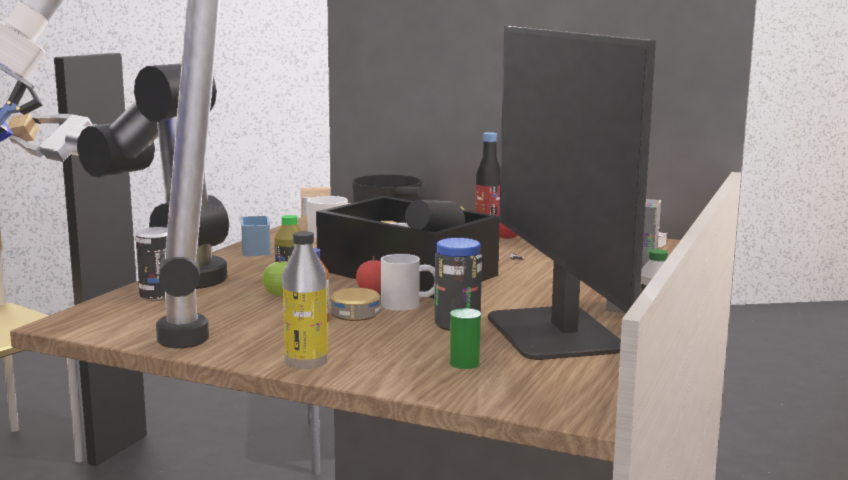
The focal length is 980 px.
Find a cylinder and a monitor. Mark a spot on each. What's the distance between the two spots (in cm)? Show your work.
Cylinder: at (465, 338), depth ≈ 142.7 cm
Monitor: at (575, 178), depth ≈ 145.8 cm
Offset in the image plane ≈ 28.7 cm
Depth offset = 145.8 - 142.7 = 3.1 cm
Total distance = √(offset in the image plane² + depth offset²) = √(28.7² + 3.1²) = 28.9 cm
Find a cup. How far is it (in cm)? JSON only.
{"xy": [434, 215], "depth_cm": 183.4}
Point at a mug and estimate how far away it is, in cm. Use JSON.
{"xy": [402, 282], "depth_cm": 169.2}
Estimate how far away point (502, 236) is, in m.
2.199
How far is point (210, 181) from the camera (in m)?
4.350
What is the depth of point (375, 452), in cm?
269.0
